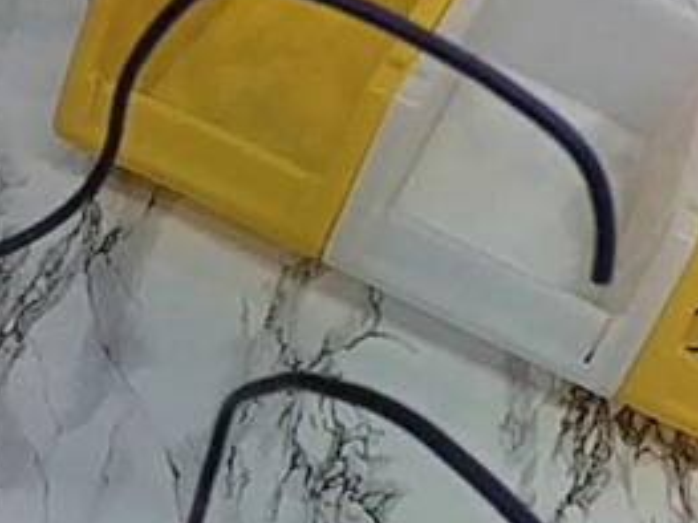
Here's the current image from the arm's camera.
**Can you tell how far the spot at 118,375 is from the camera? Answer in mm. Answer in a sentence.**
Relative to the camera, the spot at 118,375 sits at a depth of 326 mm.

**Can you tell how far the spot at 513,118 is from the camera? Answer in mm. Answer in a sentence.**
Relative to the camera, the spot at 513,118 sits at a depth of 431 mm.

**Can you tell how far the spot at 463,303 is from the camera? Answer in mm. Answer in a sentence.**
Relative to the camera, the spot at 463,303 sits at a depth of 332 mm.

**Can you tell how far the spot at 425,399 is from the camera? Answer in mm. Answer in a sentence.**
Relative to the camera, the spot at 425,399 sits at a depth of 344 mm.

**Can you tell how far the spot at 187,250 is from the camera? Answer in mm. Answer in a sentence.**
Relative to the camera, the spot at 187,250 sits at a depth of 361 mm.

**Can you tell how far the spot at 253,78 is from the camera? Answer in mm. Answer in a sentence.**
Relative to the camera, the spot at 253,78 sits at a depth of 416 mm.

